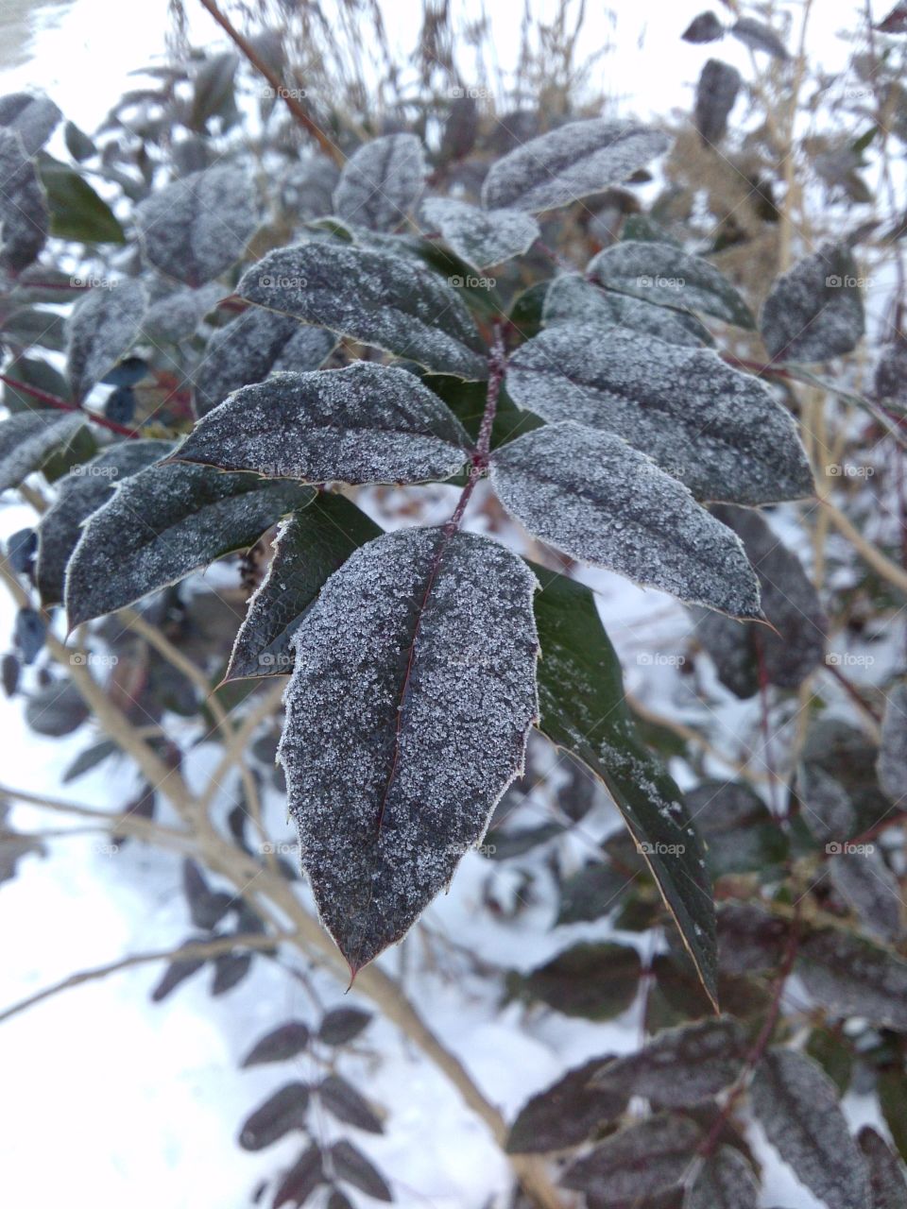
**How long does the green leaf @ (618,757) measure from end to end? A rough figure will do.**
Estimated 7 cm.

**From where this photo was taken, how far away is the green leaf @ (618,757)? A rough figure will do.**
16 cm or so.

